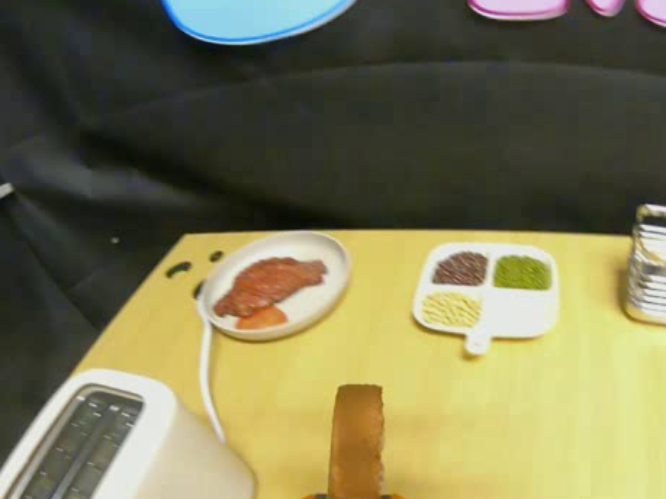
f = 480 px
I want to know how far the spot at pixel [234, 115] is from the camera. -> Maybe 68 cm.
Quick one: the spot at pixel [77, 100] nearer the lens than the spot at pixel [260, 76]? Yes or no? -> No.
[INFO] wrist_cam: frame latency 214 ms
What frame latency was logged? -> 214 ms
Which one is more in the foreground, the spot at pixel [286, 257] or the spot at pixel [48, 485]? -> Looks like the spot at pixel [48, 485].
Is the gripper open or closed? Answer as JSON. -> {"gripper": "closed", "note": "closed on a brown, bread-like item"}
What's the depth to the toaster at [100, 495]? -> I'd estimate 22 cm.
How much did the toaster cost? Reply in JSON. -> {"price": null, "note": "can't tell from the photo"}
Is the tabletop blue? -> No, the tabletop is yellowish.
